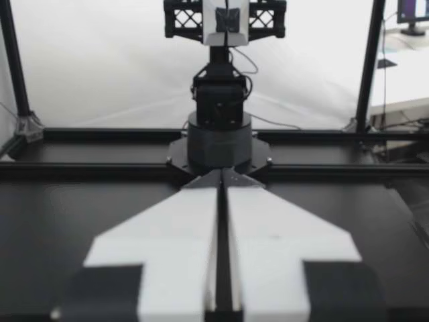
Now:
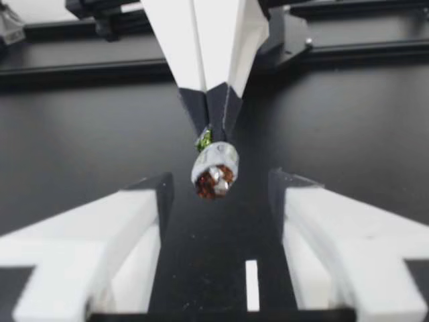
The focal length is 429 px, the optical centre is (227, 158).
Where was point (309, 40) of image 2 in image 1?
[269, 159]
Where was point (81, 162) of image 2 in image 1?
[88, 238]
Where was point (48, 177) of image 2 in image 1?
[61, 247]
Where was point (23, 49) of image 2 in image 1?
[39, 147]
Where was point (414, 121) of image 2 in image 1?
[342, 223]
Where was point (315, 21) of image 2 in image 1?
[276, 145]
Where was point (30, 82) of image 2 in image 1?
[47, 174]
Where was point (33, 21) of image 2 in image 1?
[50, 126]
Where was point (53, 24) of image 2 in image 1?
[67, 129]
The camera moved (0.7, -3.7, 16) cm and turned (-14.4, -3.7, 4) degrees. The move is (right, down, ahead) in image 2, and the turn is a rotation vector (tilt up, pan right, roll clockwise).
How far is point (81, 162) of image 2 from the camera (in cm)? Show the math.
Same point in image 1: (88, 238)
Lens distortion: small
Corrected for the turn = (88, 238) rotated by (14.4, 3.7, -4) degrees = (122, 137)
Disparity in x = 122 − 81 = 41 px
Pixels from centre = 122 − 227 = -105 px
Depth = (focal length × move right − pixels from centre × move ahead) / disparity = (429 × 0.7 − (-105) × 16) / 41 = (300.3 − (-1680)) / 41 = 1980.3 / 41 = 48.3 cm
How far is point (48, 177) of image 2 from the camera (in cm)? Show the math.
Same point in image 1: (61, 247)
Lens distortion: small
Corrected for the turn = (61, 247) rotated by (14.4, 3.7, -4) degrees = (98, 147)
Disparity in x = 98 − 48 = 50 px
Pixels from centre = 98 − 227 = -129 px
Depth = (focal length × move right − pixels from centre × move ahead) / disparity = (429 × 0.7 − (-129) × 16) / 50 = (300.3 − (-2064)) / 50 = 2364.3 / 50 = 47.3 cm
